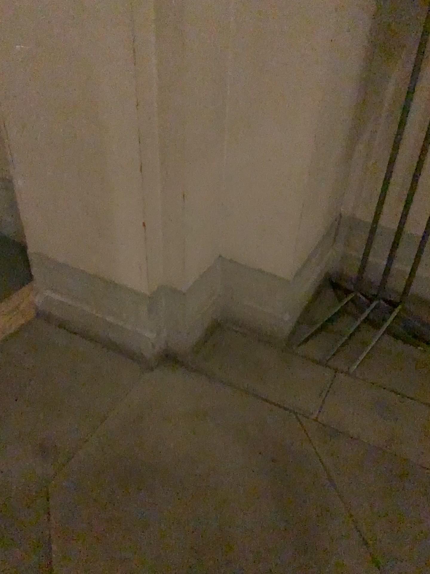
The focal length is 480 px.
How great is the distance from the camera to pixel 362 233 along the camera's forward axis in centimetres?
216

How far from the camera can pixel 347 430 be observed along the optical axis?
1638 millimetres

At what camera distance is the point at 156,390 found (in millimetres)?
1767

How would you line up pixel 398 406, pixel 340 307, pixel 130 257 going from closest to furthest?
1. pixel 130 257
2. pixel 398 406
3. pixel 340 307

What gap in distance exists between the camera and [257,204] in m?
1.66

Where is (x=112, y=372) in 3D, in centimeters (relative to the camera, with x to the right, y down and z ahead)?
(-39, 35, 183)

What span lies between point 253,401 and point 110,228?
792mm

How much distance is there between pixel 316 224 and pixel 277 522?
1.05 m

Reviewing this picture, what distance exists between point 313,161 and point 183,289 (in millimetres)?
622

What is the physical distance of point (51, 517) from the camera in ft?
4.49

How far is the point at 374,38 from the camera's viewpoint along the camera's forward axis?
169 centimetres

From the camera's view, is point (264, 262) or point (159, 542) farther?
point (264, 262)

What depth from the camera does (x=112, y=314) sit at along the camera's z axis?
1.80 m

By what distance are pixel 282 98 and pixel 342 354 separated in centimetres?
103

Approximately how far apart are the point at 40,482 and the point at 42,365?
492mm

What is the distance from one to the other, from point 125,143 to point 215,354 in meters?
0.92

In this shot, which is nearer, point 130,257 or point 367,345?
point 130,257

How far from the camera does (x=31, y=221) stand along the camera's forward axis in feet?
5.81

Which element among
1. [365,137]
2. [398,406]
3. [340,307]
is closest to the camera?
[398,406]

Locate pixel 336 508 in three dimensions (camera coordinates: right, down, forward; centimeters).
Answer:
(36, 67, 142)

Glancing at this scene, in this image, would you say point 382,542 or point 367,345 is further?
point 367,345

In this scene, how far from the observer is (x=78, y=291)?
183 cm

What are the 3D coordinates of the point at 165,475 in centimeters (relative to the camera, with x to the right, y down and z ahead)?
(-15, 60, 149)
